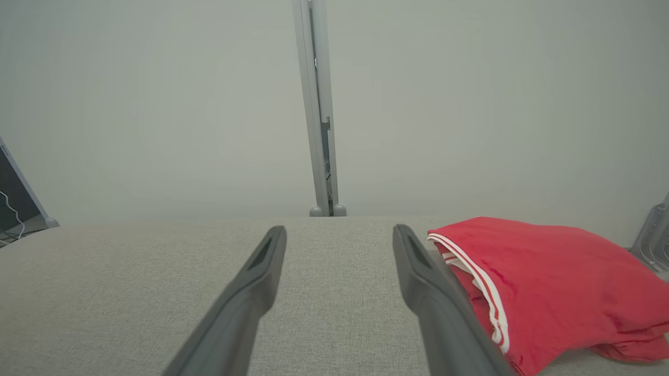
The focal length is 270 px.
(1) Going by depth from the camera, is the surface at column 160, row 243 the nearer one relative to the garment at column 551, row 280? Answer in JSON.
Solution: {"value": false}
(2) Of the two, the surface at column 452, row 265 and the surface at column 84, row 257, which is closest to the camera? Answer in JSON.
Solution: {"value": "surface at column 452, row 265"}
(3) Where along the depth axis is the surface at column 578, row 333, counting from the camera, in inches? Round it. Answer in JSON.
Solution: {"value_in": 8}
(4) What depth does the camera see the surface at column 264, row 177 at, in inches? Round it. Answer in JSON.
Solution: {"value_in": 31}
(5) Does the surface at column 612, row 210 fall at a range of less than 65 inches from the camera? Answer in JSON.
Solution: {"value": true}
